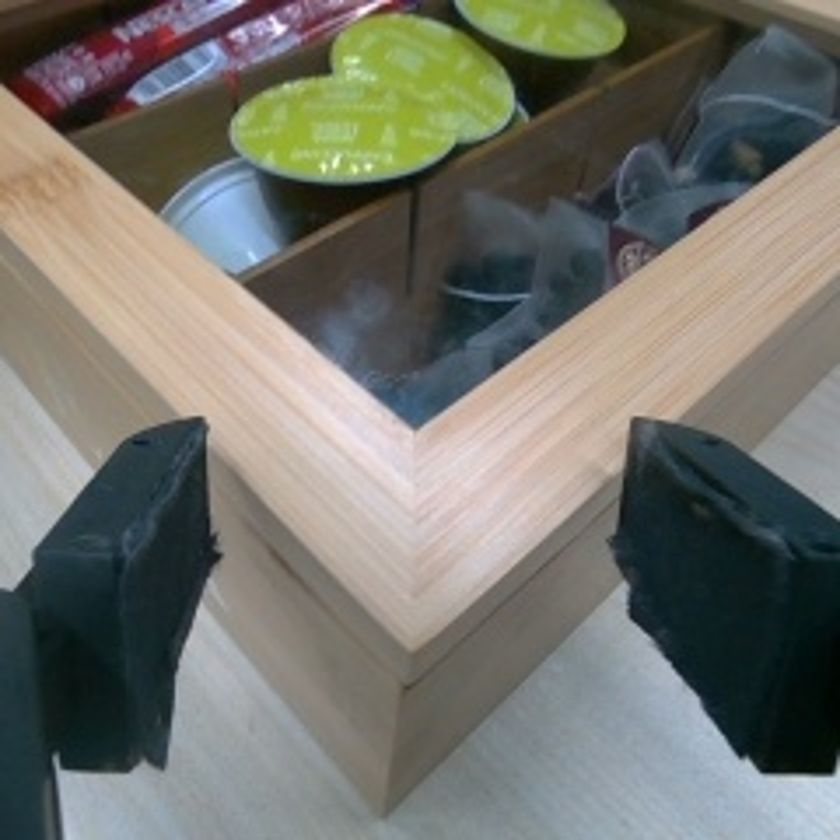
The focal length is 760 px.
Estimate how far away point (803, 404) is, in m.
0.229
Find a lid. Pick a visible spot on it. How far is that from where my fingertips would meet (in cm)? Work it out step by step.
Where the fingertips would meet: at (408, 463), depth: about 11.2 cm
Lid: at (330, 131), depth: about 17.3 cm
Ahead = object depth - fingertip depth = 17.3 - 11.2 = 6.1 cm
Right of the fingertips: about -1.3 cm
Down from the fingertips: about -7.2 cm
Straight-line distance = sqrt(ahead^2 + right^2 + down^2) = sqrt(6.1^2 + (-1.3)^2 + (-7.2)^2) = 9.5 cm
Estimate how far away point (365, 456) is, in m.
0.107
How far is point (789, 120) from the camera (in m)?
0.198
